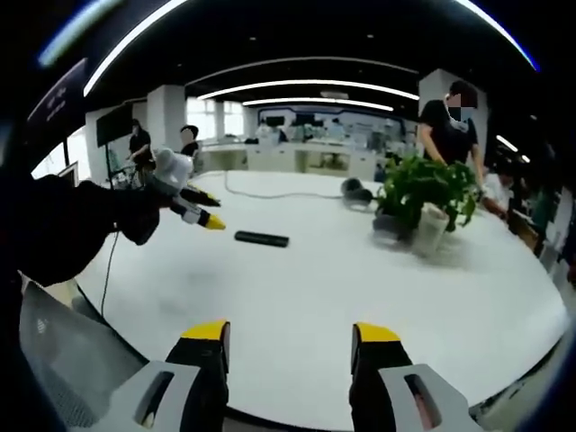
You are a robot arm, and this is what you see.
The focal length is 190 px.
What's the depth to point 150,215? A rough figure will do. 27 centimeters
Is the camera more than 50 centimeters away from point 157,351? no
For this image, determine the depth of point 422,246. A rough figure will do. 42 centimeters
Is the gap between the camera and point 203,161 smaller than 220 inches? yes
